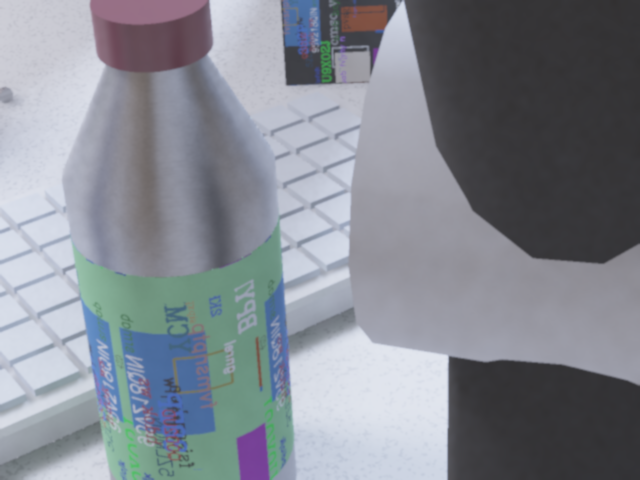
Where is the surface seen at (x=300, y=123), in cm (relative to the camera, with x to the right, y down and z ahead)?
(-0.8, -4.9, 60.9)

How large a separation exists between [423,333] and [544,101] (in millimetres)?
77

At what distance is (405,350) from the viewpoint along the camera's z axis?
1.646 feet

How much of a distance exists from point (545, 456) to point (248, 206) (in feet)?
0.385

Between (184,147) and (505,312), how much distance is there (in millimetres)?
125

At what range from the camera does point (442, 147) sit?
25.6cm

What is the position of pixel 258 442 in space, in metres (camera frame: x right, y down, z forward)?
(-0.018, 0.058, 0.417)

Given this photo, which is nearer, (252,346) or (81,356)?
(252,346)

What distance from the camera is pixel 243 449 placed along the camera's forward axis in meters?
0.414

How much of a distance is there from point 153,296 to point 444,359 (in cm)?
14.8

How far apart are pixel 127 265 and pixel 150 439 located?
0.059 m

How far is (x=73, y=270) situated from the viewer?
20.52 inches

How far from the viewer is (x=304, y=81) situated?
0.668 m

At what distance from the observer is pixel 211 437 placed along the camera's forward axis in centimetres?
40.7

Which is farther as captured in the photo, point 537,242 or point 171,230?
point 171,230

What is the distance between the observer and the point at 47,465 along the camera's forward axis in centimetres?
46.0

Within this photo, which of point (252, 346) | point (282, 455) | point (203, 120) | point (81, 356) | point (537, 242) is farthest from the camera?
point (81, 356)

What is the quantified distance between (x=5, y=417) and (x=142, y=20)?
0.531ft

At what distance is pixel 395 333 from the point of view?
0.284 meters

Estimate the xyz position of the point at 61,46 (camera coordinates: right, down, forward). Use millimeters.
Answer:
(-127, -95, 716)

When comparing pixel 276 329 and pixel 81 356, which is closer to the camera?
pixel 276 329

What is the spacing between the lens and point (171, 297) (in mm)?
379

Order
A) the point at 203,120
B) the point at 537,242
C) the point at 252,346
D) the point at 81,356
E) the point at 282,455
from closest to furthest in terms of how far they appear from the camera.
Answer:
the point at 537,242 < the point at 203,120 < the point at 252,346 < the point at 282,455 < the point at 81,356
